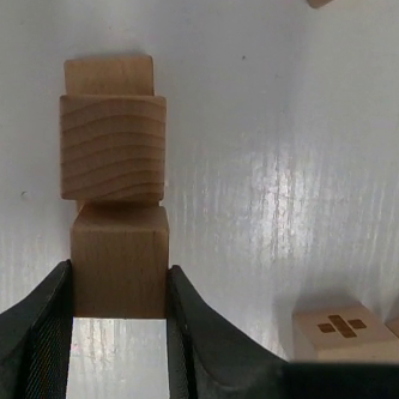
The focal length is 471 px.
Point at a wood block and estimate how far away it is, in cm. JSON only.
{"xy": [119, 256], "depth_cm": 13.8}
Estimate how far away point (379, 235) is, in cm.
18.4
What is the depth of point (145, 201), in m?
0.138
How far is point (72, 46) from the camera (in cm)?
16.8
